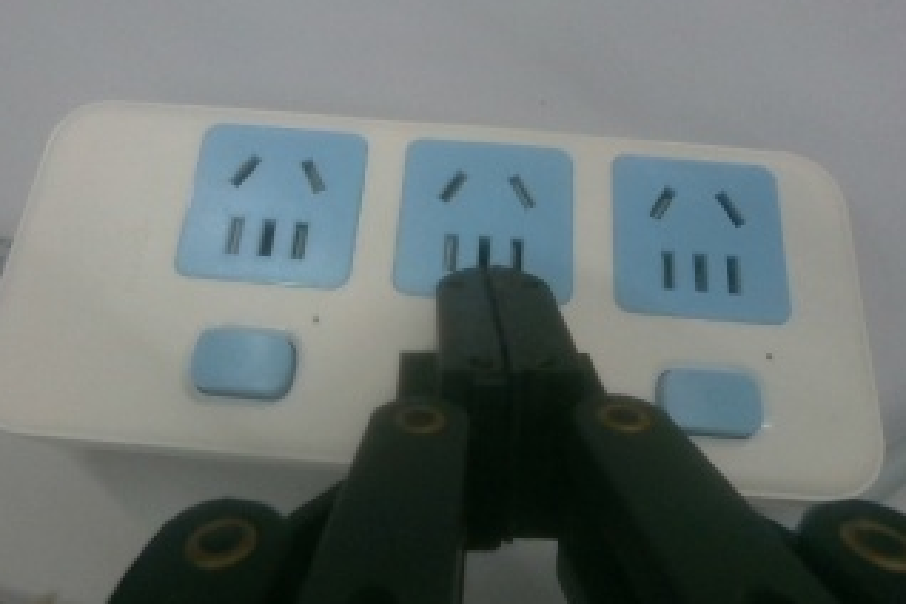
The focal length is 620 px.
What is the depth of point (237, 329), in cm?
11.2
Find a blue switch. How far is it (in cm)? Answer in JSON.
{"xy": [243, 363], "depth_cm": 10.9}
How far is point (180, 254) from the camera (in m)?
0.118
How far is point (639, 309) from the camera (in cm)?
11.5
